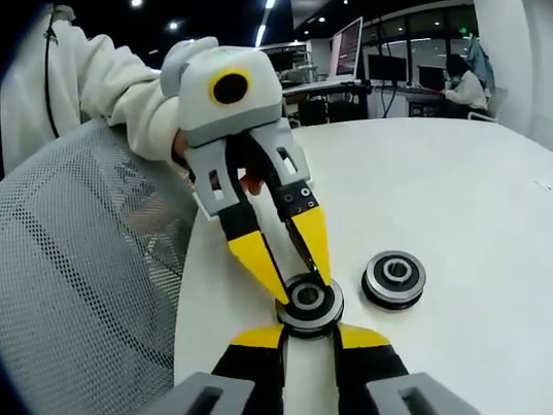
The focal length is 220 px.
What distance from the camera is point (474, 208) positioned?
169 mm

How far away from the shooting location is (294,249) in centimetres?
18.1

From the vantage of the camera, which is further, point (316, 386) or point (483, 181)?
point (483, 181)

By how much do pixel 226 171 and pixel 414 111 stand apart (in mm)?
2185

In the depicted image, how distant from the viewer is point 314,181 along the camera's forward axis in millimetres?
277

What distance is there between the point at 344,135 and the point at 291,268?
1.195 feet

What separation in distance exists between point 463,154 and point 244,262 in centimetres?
42.5

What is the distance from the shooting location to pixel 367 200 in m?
0.220

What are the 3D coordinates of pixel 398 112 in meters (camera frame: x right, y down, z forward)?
(1.145, -0.957, 1.748)

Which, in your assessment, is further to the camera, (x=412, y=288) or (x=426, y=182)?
(x=426, y=182)

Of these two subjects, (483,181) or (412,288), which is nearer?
(412,288)

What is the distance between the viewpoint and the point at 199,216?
26.2cm

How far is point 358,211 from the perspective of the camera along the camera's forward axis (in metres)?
0.207

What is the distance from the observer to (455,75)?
126.3 cm

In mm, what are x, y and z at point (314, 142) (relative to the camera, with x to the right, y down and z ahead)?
(74, -131, 421)

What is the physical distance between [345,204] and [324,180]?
0.203 feet

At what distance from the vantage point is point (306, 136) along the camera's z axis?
0.472 meters
